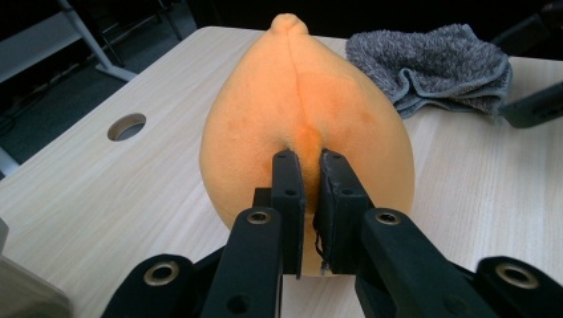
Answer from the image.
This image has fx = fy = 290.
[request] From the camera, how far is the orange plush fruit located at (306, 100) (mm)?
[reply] 107 millimeters.
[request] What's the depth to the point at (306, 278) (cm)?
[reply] 20.0 centimeters.
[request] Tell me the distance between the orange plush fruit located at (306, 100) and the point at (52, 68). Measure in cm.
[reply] 240.7 centimeters.
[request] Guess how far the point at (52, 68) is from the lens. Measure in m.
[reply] 1.882 meters.
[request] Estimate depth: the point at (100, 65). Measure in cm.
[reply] 186.2 centimeters.
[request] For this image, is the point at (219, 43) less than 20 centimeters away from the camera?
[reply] No.
